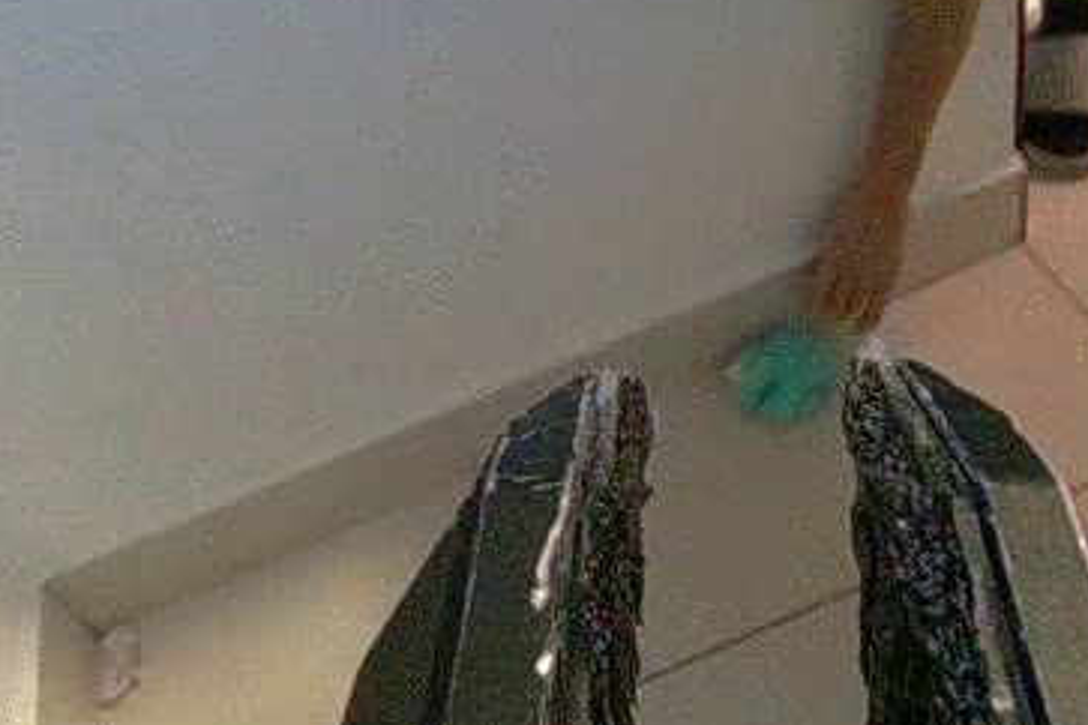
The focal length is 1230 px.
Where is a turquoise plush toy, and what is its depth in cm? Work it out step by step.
Location: (786, 372)
Endpoints: (745, 410), (834, 334)
Span in pixels = sqrt((834 - 745)**2 + (410 - 334)**2) = 117 px
Physical span ~ 9.6 cm
Distance from the camera = focal length * physical span / span in pixels = 1230 * 9.6 / 117 = 100.9 cm
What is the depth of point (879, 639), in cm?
8.7
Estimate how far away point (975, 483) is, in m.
0.083
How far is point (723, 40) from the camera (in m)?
0.849
